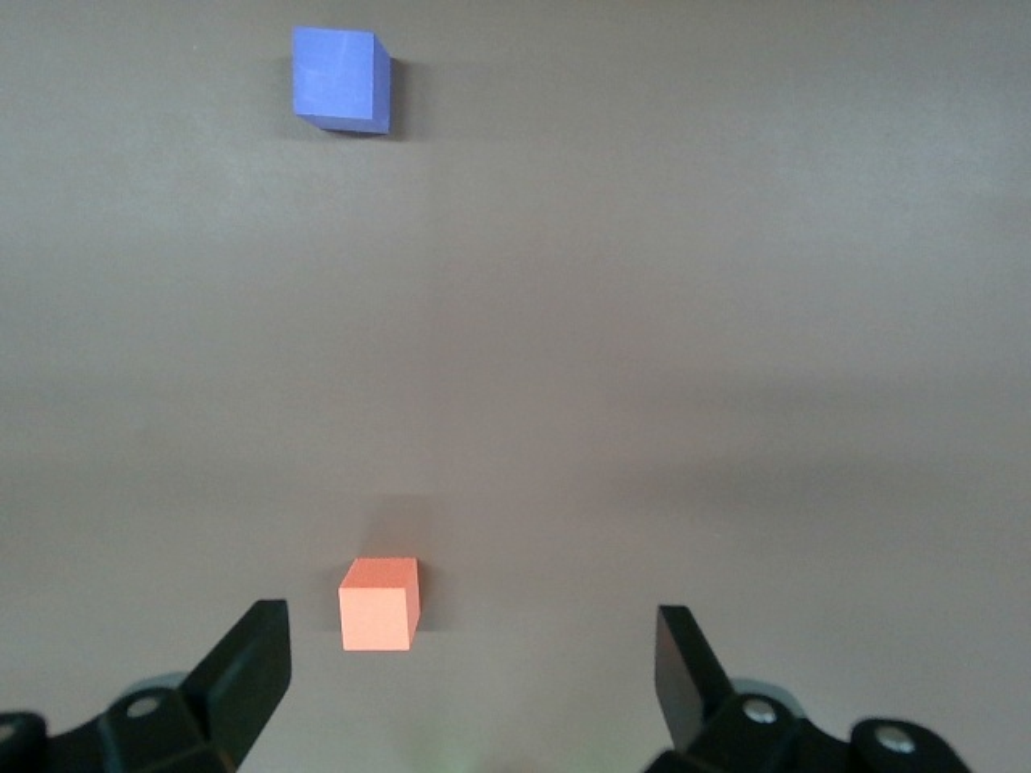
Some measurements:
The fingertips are 16.2 in off the work surface.
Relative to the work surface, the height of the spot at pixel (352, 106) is 2.3 in.
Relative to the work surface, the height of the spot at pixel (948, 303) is 0.0 in.
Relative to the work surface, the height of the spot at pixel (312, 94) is 2.3 in.
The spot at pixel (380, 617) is 2.3 in above the work surface.
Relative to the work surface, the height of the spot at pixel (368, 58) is 2.3 in.
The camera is 21.9 in above the work surface.
